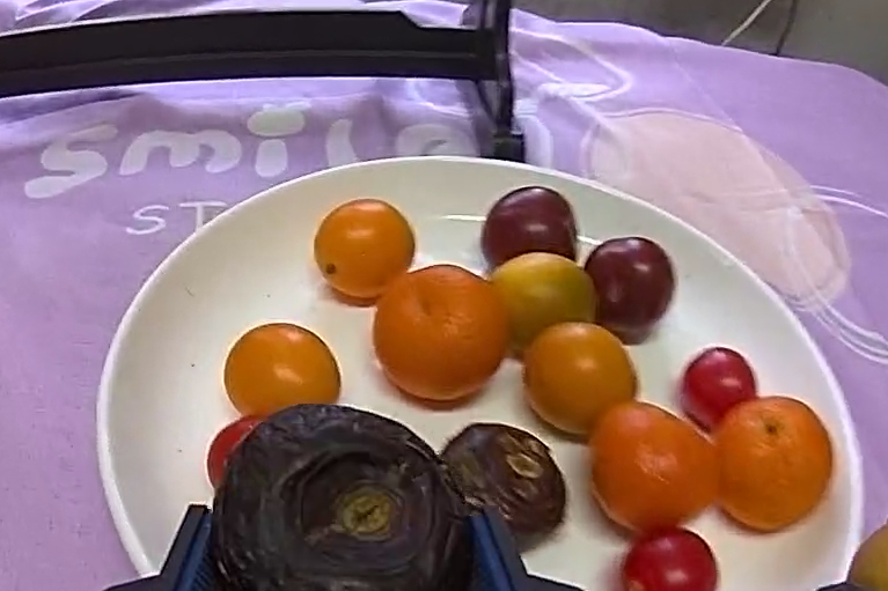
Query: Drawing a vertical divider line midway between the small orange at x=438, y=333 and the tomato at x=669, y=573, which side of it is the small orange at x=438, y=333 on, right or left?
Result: left
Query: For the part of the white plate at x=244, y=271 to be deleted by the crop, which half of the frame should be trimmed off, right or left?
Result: left
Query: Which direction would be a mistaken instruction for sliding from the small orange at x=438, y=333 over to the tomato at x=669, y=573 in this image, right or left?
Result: left
